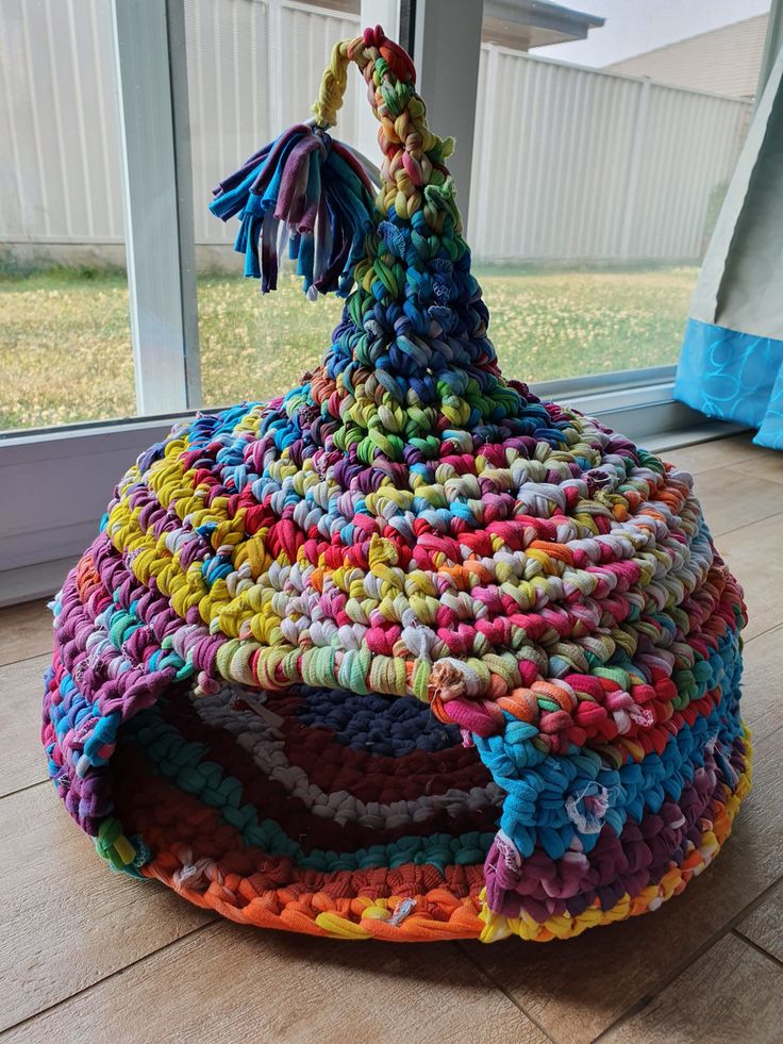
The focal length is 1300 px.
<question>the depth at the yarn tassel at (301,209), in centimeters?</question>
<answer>78.4 centimeters</answer>
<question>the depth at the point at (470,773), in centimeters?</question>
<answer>87.3 centimeters</answer>
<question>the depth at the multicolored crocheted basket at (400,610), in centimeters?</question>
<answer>72.3 centimeters</answer>
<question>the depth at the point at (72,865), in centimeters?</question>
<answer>80.9 centimeters</answer>
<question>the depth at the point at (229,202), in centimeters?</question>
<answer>83.1 centimeters</answer>
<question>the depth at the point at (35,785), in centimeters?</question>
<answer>88.2 centimeters</answer>
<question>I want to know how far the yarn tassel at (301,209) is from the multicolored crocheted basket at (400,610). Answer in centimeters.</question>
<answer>25.2 centimeters</answer>
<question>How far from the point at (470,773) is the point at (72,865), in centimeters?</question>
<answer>26.3 centimeters</answer>
